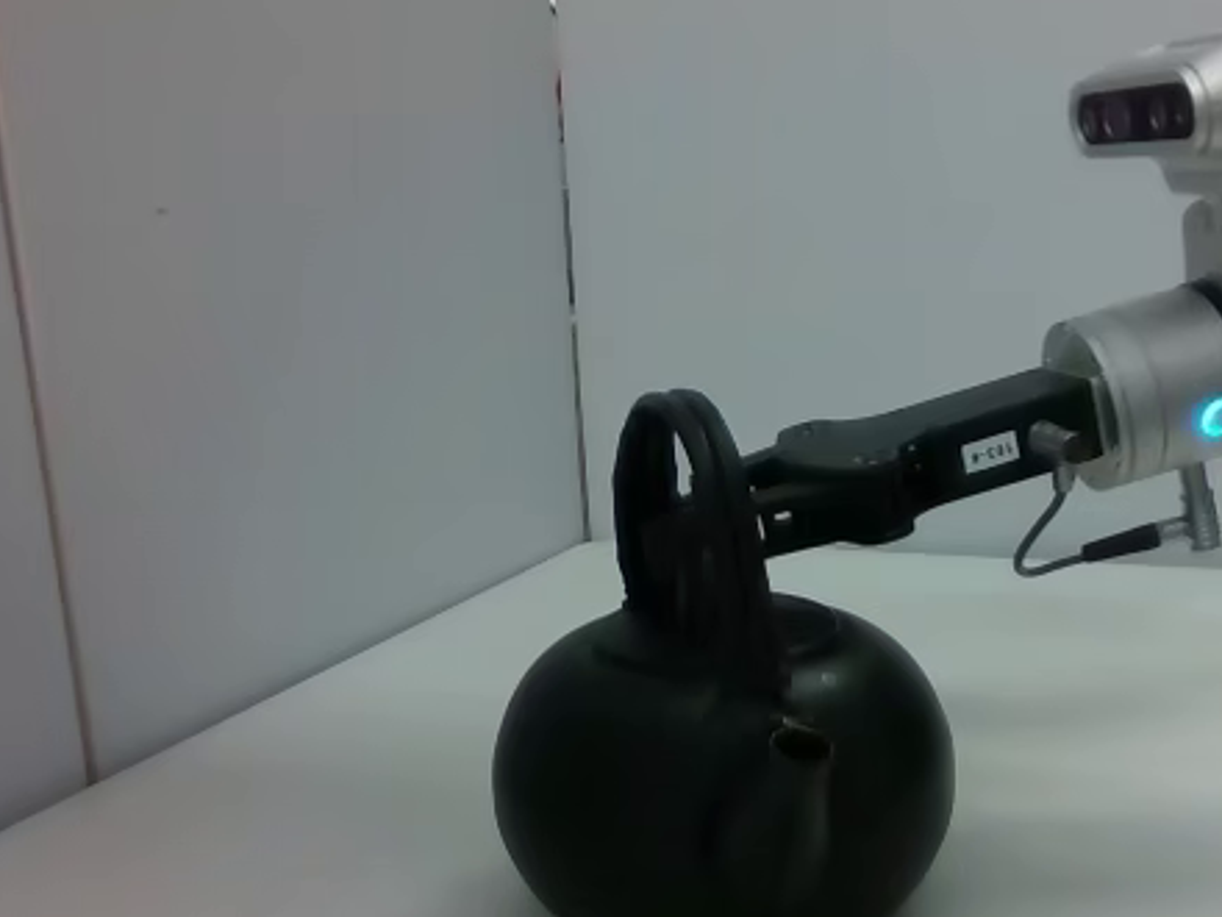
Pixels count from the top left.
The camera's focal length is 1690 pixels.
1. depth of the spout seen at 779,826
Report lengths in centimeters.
42.3 cm
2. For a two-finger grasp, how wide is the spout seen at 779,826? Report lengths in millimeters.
25 mm
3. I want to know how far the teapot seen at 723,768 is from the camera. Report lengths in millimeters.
424 mm
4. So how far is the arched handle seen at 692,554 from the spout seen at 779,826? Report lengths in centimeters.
7.4 cm
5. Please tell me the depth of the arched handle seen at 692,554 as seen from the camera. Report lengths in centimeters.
44.1 cm
